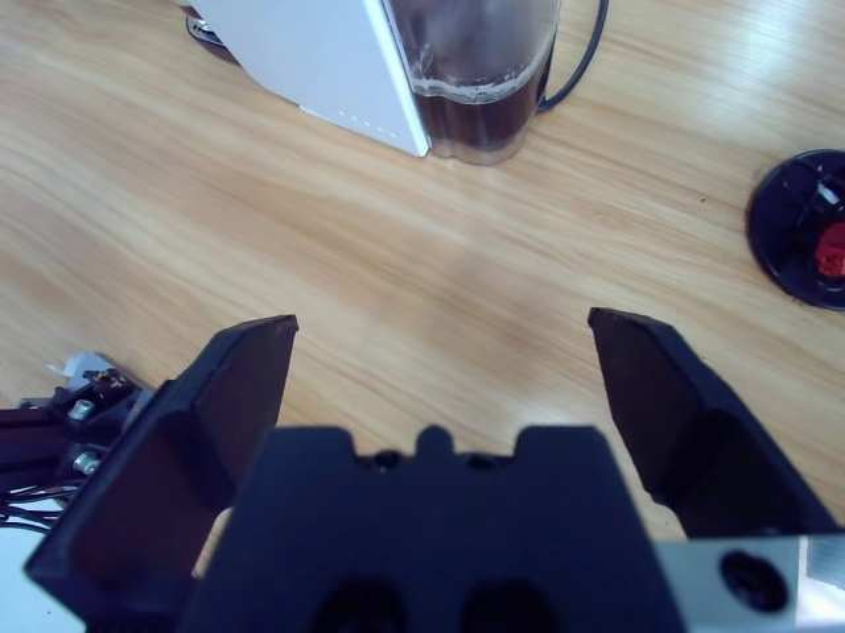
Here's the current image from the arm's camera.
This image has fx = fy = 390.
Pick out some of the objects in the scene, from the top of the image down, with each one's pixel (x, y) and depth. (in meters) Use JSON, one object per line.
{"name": "clear plastic water tank", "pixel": [478, 69], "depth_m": 0.210}
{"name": "white coffee machine", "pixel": [465, 79], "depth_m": 0.218}
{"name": "black round plate", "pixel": [790, 211], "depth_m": 0.252}

